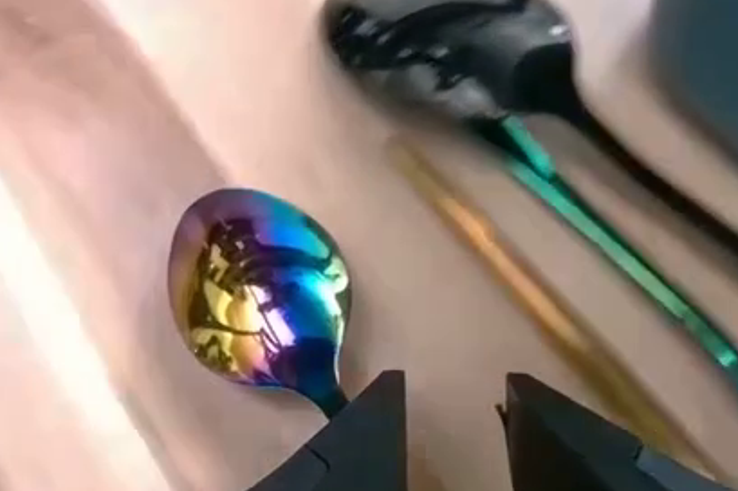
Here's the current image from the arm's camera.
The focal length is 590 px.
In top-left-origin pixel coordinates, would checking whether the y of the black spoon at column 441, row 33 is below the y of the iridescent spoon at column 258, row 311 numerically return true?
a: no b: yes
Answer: b
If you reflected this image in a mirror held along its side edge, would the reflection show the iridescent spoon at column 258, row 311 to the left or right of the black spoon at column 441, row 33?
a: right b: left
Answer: a
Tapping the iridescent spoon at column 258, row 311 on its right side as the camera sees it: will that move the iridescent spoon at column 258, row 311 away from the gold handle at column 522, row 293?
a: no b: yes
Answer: b
